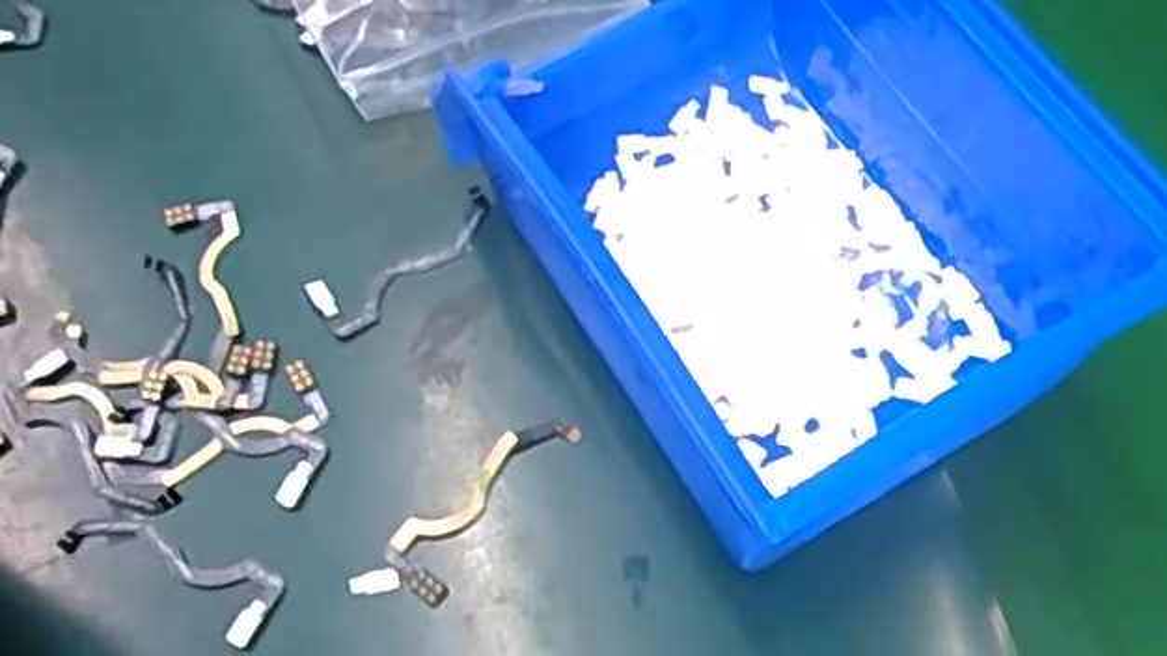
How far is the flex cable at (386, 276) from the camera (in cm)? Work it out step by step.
Edges: (312, 308), (490, 204)
Real size: about 5.3 cm
Size in pixels = sqrt((490 - 312)^2 + (308 - 204)^2) = 206 px
Focal length: about 1170 px
Distance from the camera = focal length * real size / size in pixels = 1170 * 5.3 / 206 = 30.1 cm
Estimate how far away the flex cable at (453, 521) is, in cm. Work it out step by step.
Edges: (350, 591), (581, 429)
Real size: about 6.6 cm
Size in pixels = sqrt((581 - 350)^2 + (591 - 429)^2) = 282 px
Distance from the camera = focal length * real size / size in pixels = 1170 * 6.6 / 282 = 27.4 cm
